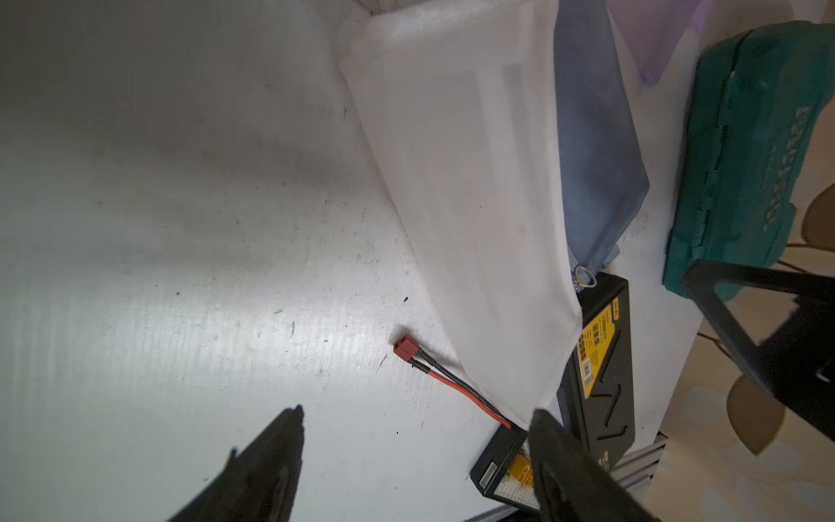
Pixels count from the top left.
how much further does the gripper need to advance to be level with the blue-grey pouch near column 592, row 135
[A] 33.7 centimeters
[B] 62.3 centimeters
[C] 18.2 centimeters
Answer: [C] 18.2 centimeters
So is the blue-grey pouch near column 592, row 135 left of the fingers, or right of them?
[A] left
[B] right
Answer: [B] right
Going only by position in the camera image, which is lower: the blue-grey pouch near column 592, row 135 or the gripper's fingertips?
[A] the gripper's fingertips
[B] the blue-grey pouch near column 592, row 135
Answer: [A] the gripper's fingertips
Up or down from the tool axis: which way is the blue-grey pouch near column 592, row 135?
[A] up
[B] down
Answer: [A] up
